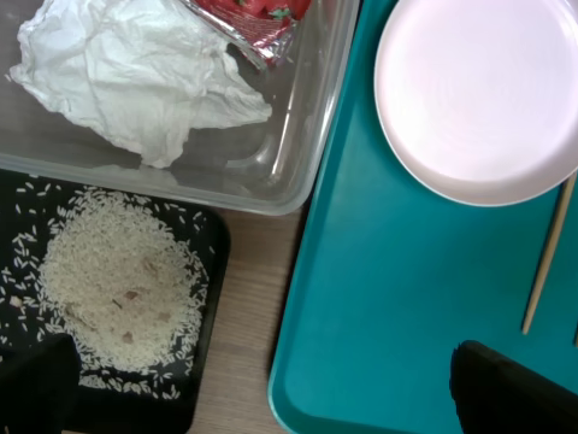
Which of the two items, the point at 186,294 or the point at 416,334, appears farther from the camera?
the point at 416,334

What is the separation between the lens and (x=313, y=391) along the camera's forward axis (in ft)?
1.111

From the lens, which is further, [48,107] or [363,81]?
[363,81]

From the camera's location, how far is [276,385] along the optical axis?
1.078ft

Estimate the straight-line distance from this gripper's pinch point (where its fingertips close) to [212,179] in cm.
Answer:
21.1

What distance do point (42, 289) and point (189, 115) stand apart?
0.596ft

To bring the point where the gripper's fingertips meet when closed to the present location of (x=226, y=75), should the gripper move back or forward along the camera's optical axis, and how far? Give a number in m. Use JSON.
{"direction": "forward", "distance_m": 0.174}

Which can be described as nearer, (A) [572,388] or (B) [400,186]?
(B) [400,186]

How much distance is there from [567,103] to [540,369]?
0.230 m

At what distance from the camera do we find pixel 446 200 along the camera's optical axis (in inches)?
12.78

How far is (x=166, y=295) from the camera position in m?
0.308

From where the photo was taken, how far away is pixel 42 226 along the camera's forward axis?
0.290 meters

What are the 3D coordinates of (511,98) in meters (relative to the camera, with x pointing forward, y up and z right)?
(0.316, 0.093, 0.174)

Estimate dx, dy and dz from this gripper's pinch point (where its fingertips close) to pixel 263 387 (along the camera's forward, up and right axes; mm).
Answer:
(240, -113, -16)

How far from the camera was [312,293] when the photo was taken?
0.324 m

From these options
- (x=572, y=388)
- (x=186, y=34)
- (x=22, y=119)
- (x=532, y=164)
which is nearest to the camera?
(x=186, y=34)

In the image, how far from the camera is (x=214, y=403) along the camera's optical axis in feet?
1.090

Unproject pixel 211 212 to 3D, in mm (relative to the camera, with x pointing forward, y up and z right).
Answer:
(305, 3, -61)

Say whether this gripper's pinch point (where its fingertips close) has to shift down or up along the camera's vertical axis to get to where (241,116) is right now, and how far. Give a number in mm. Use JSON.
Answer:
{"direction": "up", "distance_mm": 106}

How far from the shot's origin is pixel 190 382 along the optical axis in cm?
32.5

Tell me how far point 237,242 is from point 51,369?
0.765 ft

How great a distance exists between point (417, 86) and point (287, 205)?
0.169 meters

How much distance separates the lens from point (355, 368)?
33.9 centimetres

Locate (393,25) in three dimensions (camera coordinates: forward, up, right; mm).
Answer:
(288, 139, 75)

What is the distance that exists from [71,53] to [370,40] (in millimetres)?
212

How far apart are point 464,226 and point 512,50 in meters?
0.141

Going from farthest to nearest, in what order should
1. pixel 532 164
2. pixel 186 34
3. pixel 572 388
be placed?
pixel 572 388
pixel 532 164
pixel 186 34
